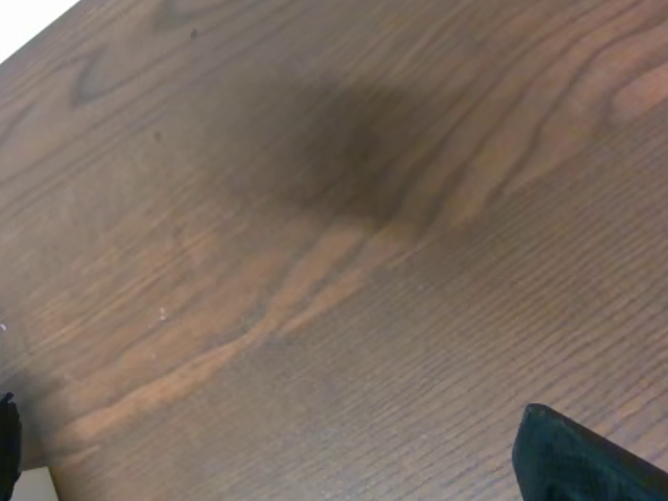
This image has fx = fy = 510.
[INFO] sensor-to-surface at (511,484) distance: 26.6 cm
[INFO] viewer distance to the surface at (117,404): 31.8 cm
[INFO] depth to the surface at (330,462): 28.4 cm
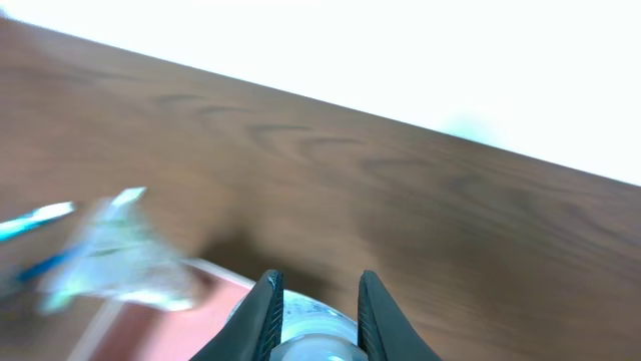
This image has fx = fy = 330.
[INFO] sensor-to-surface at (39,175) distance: 53.3 cm
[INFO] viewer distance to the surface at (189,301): 39.1 cm
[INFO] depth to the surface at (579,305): 39.8 cm
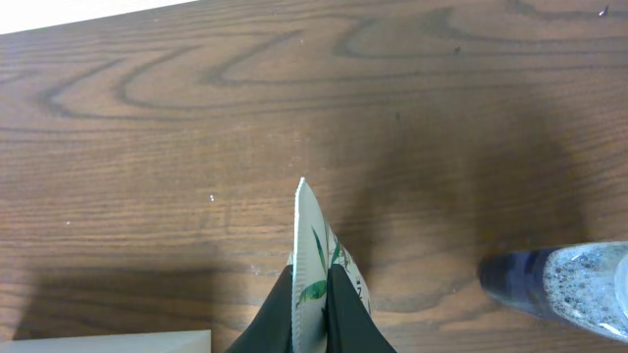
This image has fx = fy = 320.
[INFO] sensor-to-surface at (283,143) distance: 29.7 cm
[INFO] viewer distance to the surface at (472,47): 29.7 cm
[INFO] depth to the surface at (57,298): 28.7 cm
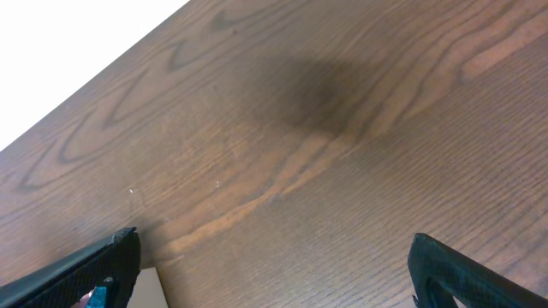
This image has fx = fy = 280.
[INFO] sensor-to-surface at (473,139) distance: 26.2 cm
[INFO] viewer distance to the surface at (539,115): 25.0 cm
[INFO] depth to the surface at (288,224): 30.1 cm
